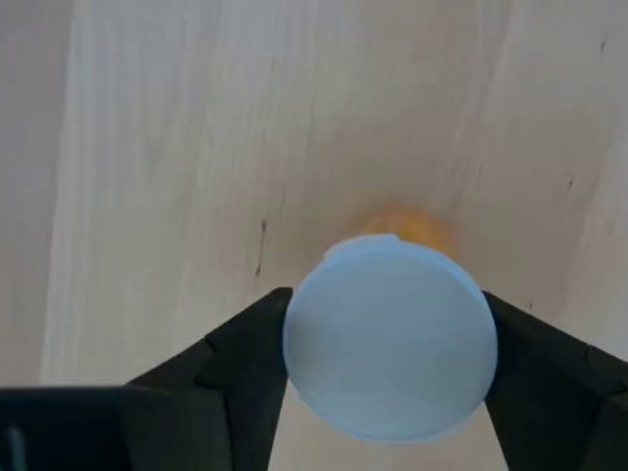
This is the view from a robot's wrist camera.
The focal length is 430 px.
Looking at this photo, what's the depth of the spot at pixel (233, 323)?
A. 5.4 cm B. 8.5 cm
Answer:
B
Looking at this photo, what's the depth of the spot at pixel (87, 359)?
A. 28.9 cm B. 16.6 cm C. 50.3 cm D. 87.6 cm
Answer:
B
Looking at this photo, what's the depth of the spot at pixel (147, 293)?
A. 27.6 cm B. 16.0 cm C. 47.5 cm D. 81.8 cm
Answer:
B
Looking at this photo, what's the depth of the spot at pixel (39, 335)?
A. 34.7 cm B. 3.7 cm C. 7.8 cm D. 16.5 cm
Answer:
D
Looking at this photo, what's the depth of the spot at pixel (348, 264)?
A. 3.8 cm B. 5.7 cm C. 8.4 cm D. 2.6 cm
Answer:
C
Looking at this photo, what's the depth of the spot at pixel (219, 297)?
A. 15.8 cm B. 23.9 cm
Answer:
A
